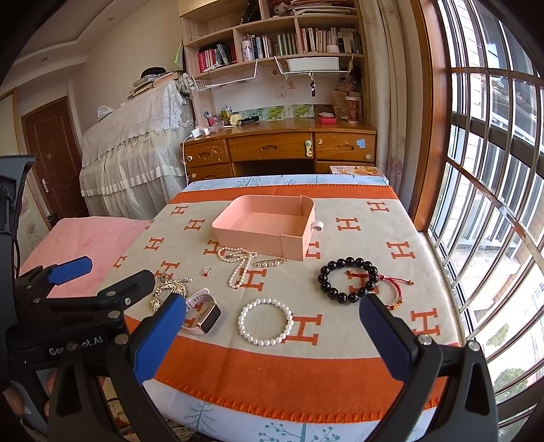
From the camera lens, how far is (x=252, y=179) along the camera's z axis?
0.651 meters

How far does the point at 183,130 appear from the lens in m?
1.269

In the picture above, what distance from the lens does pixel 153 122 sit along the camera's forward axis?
3.741 feet

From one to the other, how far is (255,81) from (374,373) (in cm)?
174.6

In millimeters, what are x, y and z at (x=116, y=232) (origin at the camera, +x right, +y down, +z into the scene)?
(-730, -9, 770)

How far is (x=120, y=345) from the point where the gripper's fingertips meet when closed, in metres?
0.095

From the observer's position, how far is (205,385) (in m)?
0.190

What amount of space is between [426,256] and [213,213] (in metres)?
0.482

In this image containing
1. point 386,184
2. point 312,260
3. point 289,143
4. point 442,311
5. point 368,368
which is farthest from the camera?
point 289,143

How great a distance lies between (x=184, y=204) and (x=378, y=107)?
0.981 metres

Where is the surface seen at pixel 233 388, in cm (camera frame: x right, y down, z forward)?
(-4.5, 17.7, 18.8)

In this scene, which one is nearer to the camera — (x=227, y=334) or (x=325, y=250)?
(x=227, y=334)

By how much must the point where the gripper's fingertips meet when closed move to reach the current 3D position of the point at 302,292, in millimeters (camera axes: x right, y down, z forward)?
(42, 47, 162)

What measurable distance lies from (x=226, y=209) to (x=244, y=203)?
5.7 centimetres

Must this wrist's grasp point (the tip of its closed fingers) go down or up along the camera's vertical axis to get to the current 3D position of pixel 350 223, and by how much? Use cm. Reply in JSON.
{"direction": "up", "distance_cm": 5.8}

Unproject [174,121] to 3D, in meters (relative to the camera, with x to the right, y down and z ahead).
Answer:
(-0.688, -0.792, 1.181)

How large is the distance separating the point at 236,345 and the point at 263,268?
13.9 centimetres

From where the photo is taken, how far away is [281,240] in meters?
0.328

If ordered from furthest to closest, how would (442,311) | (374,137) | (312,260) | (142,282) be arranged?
(374,137) > (312,260) > (442,311) > (142,282)

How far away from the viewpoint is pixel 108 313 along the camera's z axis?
77mm

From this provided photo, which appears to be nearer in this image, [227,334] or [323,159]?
[227,334]

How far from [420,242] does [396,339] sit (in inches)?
13.82

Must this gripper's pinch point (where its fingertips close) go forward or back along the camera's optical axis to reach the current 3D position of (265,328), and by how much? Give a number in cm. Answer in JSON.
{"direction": "forward", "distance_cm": 12.2}

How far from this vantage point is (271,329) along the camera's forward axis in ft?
0.815

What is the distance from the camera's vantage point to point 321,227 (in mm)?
360

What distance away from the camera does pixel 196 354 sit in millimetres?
225

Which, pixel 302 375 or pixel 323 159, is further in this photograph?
pixel 323 159
